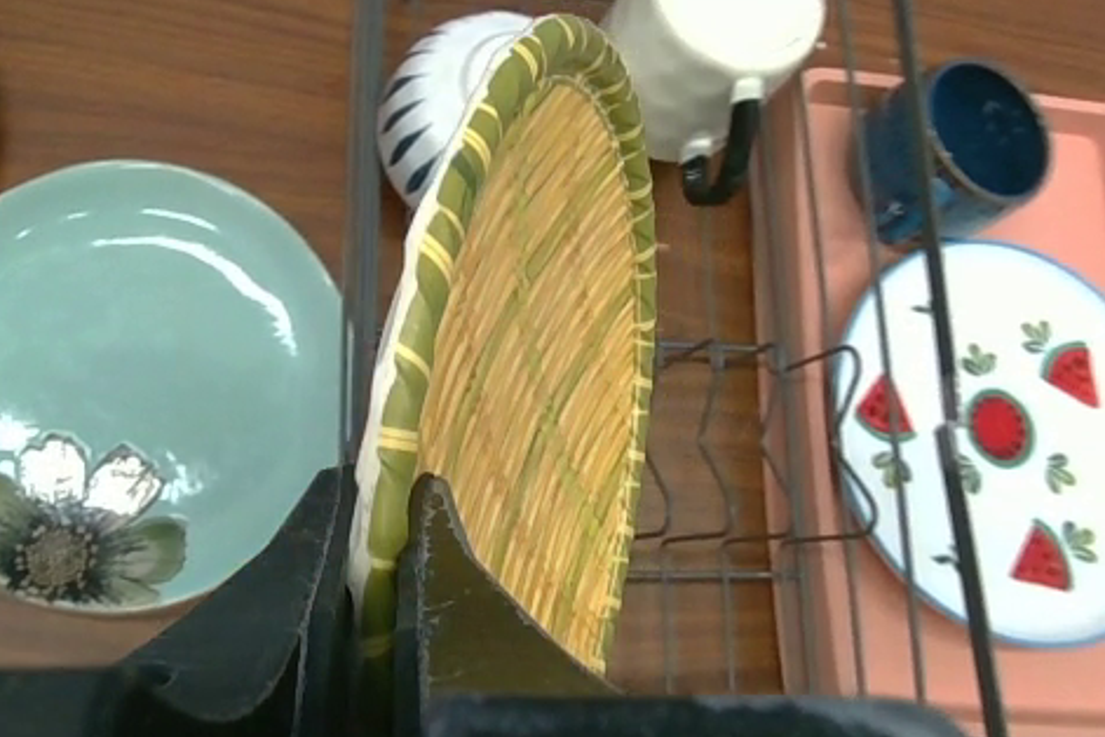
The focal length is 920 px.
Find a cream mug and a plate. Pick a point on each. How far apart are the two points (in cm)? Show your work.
Cream mug: pixel (719, 15), depth: about 39.2 cm
Plate: pixel (109, 355), depth: about 40.5 cm
Gap in the image plane: about 30.5 cm
Depth gap = 40.5 - 39.2 = 1.3 cm
Straight-line distance = sqrt(gap in the image plane^2 + depth gap^2) = sqrt(30.5^2 + 1.3^2) = 30.5 cm
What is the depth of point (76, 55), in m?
0.444
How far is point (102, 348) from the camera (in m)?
0.405
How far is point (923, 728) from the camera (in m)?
0.033
